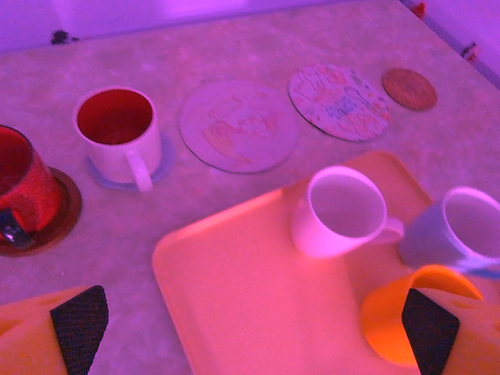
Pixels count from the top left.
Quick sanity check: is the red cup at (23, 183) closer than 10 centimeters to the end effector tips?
No
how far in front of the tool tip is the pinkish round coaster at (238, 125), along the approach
I'd say 37.7 centimeters.
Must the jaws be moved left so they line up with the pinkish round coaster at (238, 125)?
Yes
